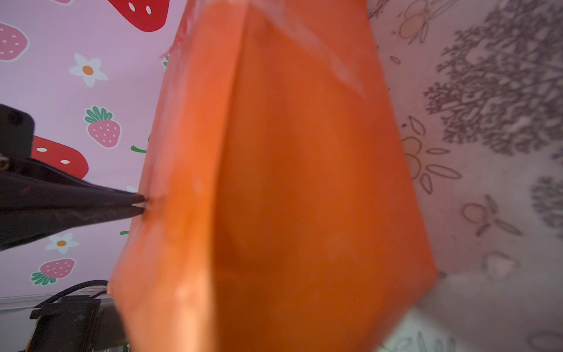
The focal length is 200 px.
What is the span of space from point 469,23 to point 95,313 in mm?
532

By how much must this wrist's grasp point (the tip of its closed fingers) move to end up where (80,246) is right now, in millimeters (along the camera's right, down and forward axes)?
(-570, 150, 473)

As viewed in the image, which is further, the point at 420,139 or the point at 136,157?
the point at 136,157

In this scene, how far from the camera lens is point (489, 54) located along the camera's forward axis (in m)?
0.065

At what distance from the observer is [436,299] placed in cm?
6.3

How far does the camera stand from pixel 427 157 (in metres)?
0.073

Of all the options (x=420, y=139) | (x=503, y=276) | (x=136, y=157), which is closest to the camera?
(x=503, y=276)

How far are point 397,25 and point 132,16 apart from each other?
1.991 ft

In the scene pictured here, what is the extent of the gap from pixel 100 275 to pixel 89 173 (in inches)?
12.60

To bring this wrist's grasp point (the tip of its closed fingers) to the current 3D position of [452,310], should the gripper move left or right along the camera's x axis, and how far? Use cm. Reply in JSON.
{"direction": "right", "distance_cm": 5.3}

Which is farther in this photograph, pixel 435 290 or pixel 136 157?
pixel 136 157

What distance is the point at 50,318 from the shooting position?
28.8 centimetres

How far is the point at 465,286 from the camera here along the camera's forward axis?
5.9 centimetres

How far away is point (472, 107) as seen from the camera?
2.61 inches

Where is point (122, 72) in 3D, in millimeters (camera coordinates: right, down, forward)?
(-383, -231, 485)

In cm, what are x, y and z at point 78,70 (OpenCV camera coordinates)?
(-45.4, -21.6, 44.6)

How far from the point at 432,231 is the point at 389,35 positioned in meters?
0.085

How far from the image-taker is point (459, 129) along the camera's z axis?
0.068 m

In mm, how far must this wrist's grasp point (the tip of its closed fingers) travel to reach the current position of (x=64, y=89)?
639

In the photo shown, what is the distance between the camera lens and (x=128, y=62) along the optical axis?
0.483m

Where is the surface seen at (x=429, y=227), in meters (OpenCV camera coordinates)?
(0.053, 0.018, 0.069)

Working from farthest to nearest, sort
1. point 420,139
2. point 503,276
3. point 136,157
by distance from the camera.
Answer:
point 136,157, point 420,139, point 503,276

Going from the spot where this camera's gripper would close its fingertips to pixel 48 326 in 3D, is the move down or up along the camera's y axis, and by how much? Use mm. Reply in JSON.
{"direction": "down", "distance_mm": 155}

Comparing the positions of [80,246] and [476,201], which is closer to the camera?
[476,201]

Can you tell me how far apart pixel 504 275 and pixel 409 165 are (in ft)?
0.127

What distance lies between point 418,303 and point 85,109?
2.229ft

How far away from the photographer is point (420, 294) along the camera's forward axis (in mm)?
66
